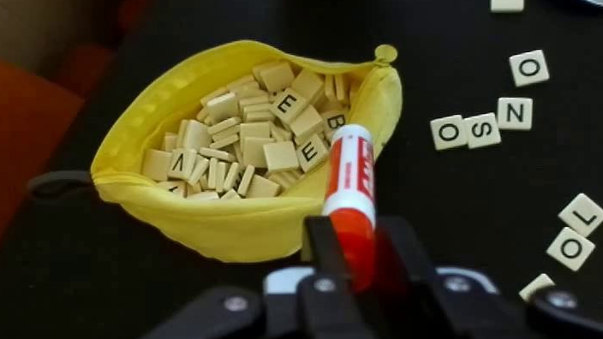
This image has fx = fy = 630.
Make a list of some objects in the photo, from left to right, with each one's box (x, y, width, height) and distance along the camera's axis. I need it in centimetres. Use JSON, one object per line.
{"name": "yellow pouch", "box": [90, 40, 312, 222], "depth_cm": 35.9}
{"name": "white letter tile", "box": [431, 115, 37, 36], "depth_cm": 38.6}
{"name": "white letter tile", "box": [463, 112, 38, 37], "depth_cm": 38.2}
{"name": "white letter tile", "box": [497, 98, 36, 33], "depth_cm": 38.0}
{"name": "white letter tile", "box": [510, 50, 39, 37], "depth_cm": 38.1}
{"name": "white letter tile", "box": [546, 227, 49, 44], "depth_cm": 36.3}

